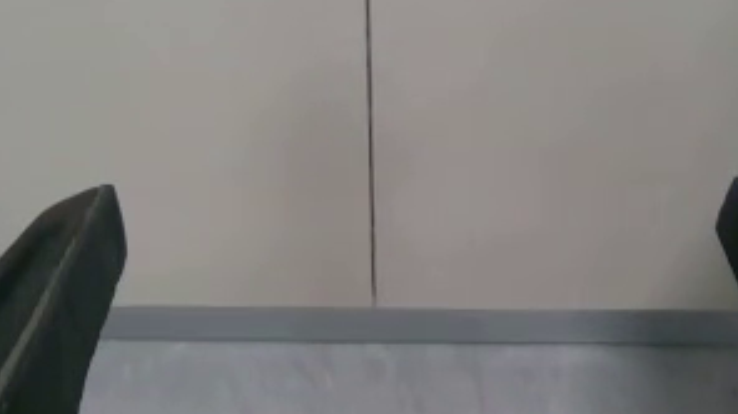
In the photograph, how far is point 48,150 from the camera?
0.81m

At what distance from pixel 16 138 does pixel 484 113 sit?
46.0cm

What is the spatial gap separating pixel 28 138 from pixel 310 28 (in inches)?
12.14

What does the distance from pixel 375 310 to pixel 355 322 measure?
3.7cm

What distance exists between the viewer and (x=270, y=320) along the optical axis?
3.425ft

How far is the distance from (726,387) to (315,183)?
56.9 centimetres

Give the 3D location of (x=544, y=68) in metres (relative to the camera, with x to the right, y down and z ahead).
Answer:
(0.159, -0.124, 0.742)

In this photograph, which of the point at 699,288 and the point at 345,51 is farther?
the point at 699,288

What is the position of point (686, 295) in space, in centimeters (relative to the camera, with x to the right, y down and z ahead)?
(35.6, 10.0, 90.6)

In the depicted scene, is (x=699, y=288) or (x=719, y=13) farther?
(x=699, y=288)

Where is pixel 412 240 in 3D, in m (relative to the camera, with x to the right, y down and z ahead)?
(0.047, 0.037, 0.877)

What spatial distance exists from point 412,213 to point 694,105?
29.1 cm

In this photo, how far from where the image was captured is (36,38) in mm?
738

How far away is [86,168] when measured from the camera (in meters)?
0.82

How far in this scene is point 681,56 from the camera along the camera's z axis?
0.73 m

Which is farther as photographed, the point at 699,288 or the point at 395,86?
the point at 699,288

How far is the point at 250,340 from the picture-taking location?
1070 mm

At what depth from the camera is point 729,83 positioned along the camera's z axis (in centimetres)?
74.5

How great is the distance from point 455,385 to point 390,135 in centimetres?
36.7

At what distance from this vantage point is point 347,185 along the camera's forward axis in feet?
2.73

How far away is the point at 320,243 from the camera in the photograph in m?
0.88
